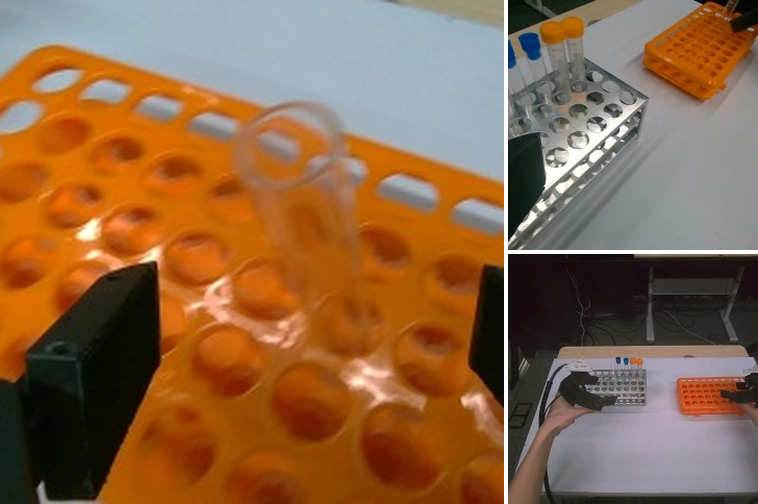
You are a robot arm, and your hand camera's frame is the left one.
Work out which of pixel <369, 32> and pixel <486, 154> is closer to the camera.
Pixel <486, 154>
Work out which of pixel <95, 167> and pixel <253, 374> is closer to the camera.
Pixel <253, 374>
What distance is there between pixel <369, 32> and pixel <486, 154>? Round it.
0.10m
